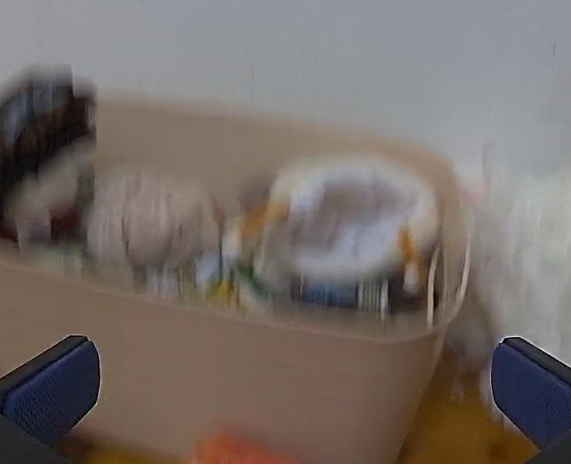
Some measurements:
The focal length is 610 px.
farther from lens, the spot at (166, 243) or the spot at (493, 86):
the spot at (493, 86)
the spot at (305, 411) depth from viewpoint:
24.2 cm
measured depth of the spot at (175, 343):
23.5 cm
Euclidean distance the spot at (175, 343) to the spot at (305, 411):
5.9 cm
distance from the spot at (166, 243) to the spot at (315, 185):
9.3 cm
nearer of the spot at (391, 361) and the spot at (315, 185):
the spot at (391, 361)
